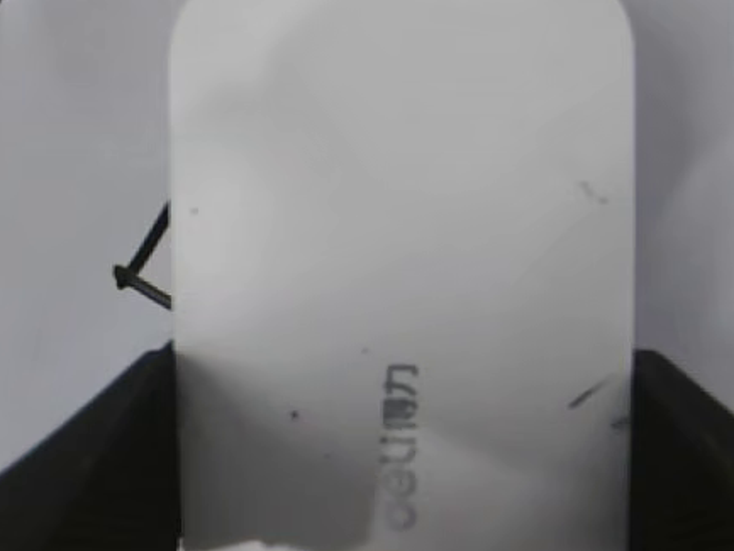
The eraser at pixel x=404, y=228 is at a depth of 10.6 centimeters.
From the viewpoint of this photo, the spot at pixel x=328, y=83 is 10.5 centimeters away.
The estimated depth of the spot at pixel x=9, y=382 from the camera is 16.4 centimeters.
